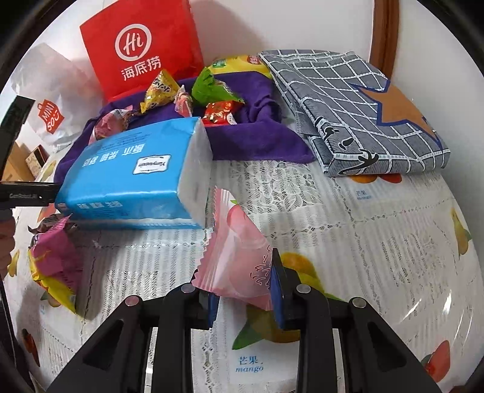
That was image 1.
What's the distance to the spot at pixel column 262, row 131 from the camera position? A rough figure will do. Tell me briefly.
0.17 m.
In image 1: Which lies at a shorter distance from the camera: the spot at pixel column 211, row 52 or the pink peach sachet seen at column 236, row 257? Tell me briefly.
The pink peach sachet seen at column 236, row 257, by the look of it.
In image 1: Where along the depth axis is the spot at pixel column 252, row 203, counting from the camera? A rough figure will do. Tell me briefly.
It's roughly 0.16 m from the lens.
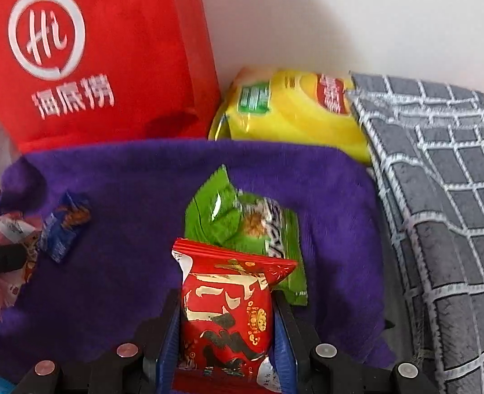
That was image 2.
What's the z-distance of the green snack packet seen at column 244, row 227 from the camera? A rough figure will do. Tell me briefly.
That's 0.15 m.
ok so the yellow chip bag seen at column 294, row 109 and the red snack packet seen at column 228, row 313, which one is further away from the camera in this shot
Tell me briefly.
the yellow chip bag
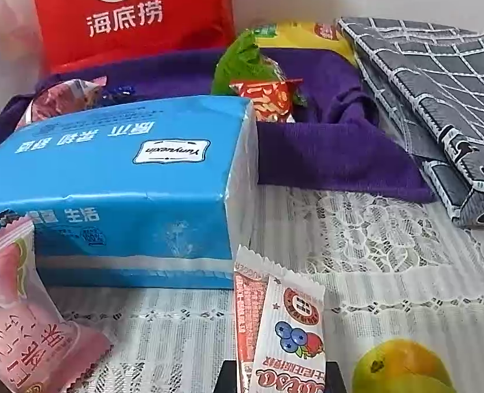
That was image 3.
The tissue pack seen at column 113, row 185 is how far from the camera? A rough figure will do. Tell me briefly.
Estimated at 0.12 m.
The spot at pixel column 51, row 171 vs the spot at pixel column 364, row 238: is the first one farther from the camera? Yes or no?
No.
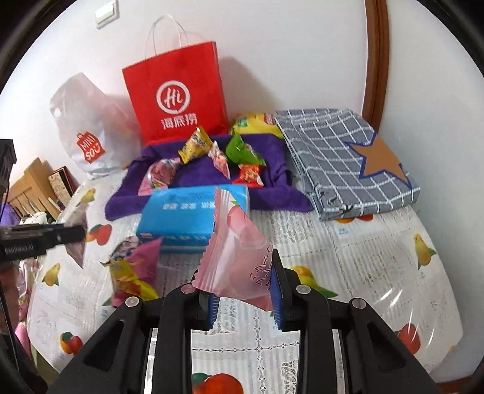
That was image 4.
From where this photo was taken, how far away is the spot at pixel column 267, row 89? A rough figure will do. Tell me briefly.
About 0.46 m.
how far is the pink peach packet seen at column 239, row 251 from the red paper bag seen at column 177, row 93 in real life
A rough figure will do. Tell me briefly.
My estimate is 0.41 m.
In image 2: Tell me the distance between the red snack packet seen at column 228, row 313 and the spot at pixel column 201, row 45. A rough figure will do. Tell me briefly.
Around 0.22 m, point to point.
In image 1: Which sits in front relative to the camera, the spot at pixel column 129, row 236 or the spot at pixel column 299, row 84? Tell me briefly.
the spot at pixel column 129, row 236
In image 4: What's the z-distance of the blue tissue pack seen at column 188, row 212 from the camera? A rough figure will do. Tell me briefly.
I'd say 0.23 m.
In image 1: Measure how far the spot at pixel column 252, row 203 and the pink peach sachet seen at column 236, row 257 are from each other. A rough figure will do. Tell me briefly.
0.08 m or so.
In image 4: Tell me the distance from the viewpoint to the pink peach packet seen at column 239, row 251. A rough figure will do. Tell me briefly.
The depth is 0.09 m.
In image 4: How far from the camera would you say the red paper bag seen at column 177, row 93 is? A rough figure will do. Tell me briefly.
Looks like 0.35 m.
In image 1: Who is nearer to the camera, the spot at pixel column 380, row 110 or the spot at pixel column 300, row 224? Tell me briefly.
That would be the spot at pixel column 300, row 224.
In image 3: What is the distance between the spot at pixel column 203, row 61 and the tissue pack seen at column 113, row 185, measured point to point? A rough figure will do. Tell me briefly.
Somewhere around 0.29 m.
